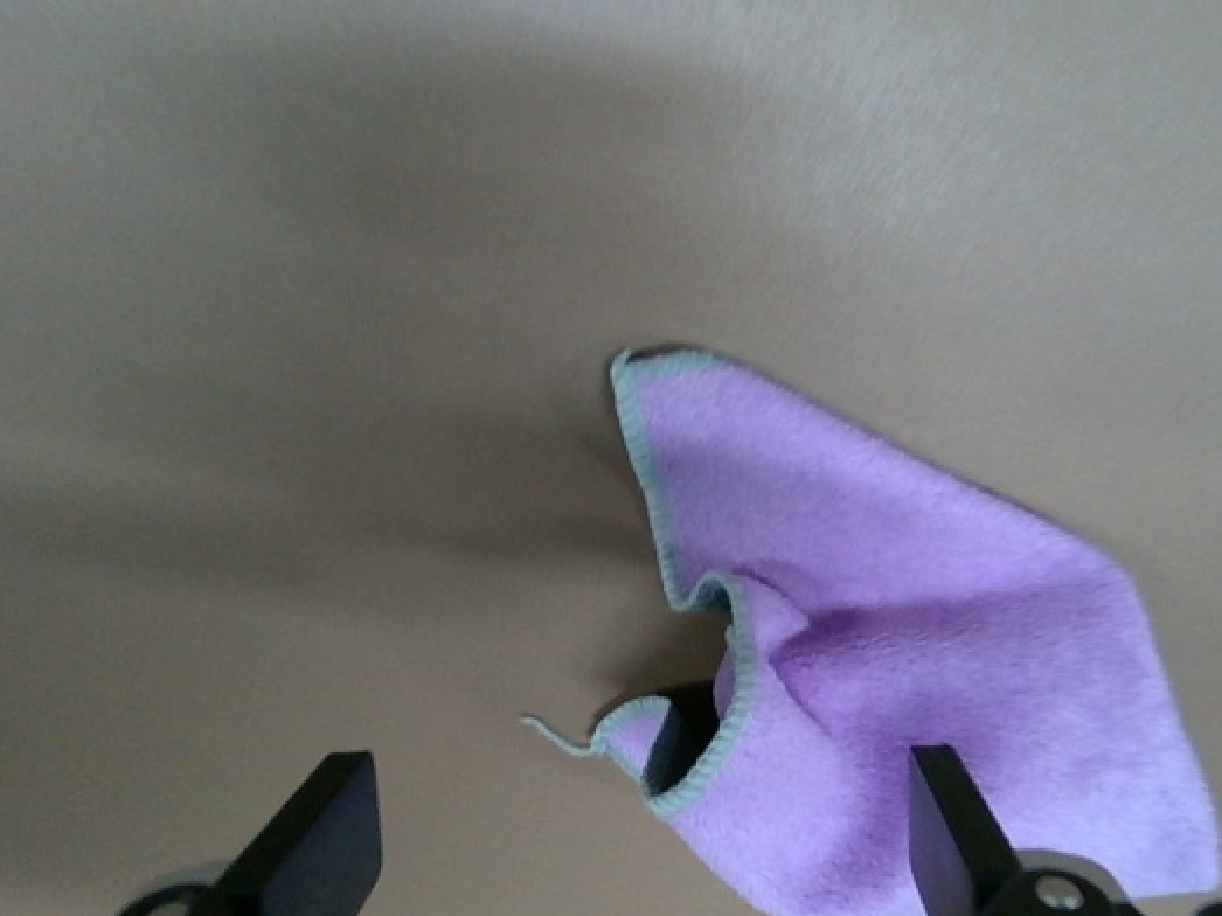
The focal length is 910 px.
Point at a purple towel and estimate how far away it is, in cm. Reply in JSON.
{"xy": [905, 608], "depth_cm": 22.9}
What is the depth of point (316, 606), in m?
0.23
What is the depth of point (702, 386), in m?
0.21
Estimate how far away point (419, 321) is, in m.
0.21
